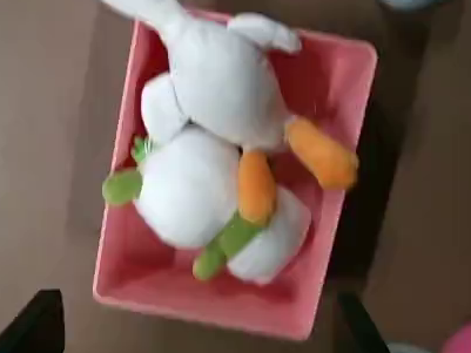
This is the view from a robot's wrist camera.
[request] How far ahead of the fingertips, along the approach axis, is the pink box located at <145, 277>?
Options: 76.4 centimetres | 37.0 centimetres | 8.6 centimetres | 17.9 centimetres
[reply] 37.0 centimetres
[request] How big is the sideways gap from the hand to the pink box located at <145, 277>, and which way?
Options: left by 8.9 centimetres | right by 8.9 centimetres
[reply] left by 8.9 centimetres
